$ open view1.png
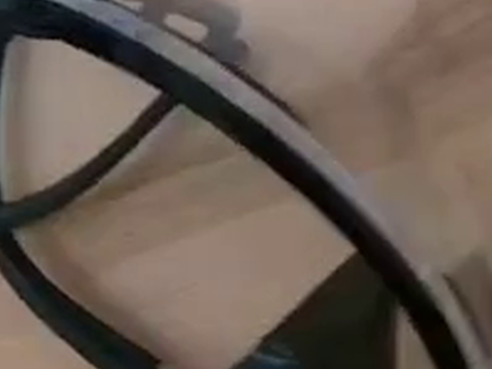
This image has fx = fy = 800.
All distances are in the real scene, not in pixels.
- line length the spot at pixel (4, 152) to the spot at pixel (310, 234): 5.1 centimetres
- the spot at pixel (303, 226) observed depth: 12.3 centimetres
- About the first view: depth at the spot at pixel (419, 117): 11.9 centimetres
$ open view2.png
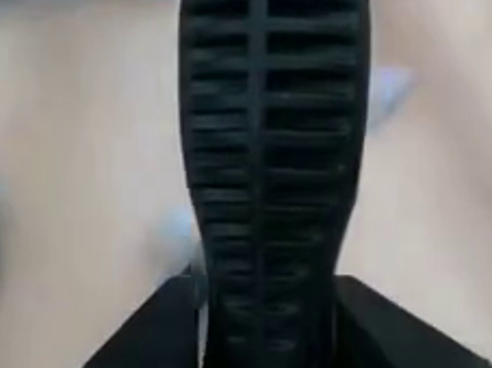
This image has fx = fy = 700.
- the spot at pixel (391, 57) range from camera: 38.2 centimetres
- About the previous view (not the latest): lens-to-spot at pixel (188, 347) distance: 12.7 centimetres
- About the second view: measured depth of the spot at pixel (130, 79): 34.8 centimetres
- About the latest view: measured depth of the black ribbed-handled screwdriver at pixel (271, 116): 8.4 centimetres
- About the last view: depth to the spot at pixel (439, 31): 40.0 centimetres
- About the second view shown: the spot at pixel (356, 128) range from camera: 8.6 centimetres
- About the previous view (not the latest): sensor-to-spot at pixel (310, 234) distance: 12.3 centimetres
